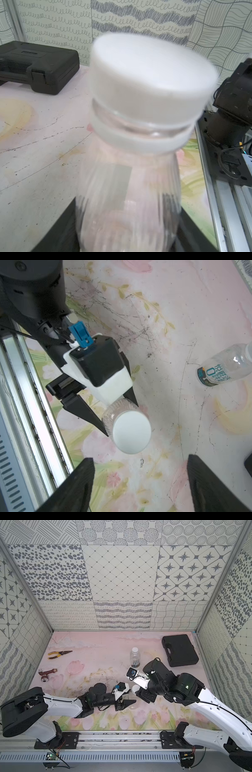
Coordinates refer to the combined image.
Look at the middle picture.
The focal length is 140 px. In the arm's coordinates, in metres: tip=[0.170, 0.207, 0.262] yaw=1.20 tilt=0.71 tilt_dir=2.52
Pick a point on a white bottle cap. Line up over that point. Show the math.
White bottle cap: at (131, 432)
Where the gripper would land: (130, 449)
Gap right in the image ≈ 0.001 m
Gap up in the image ≈ 0.015 m
Image right, in the arm's axes = (cos(yaw), sin(yaw)) = (cos(1.20), sin(1.20)) = (0.362, 0.932)
Image up, in the arm's axes = (-sin(yaw), cos(yaw)) = (-0.932, 0.362)
Move = gap right × image right + gap up × image up = 0.001 × (0.362, 0.932) + 0.015 × (-0.932, 0.362) = (-0.014, 0.006) m
New position = tip + move = (0.170, 0.207) + (-0.014, 0.006) = (0.156, 0.213) m
Length of the move = √((-0.014)² + 0.006²) = 0.015 m
Lined up to begin with (within 0.02 m)? 0.015 < 0.02, so yes
